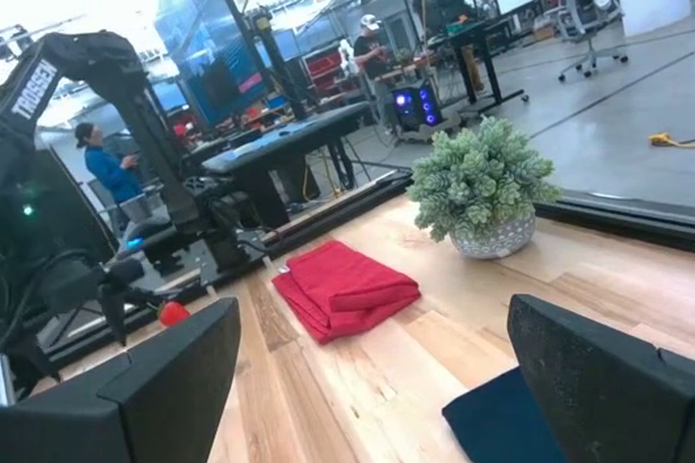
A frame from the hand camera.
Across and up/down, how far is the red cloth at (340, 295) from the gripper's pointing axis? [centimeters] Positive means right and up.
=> (-0.5, -16.7)
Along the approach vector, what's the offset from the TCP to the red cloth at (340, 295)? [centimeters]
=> 31.7
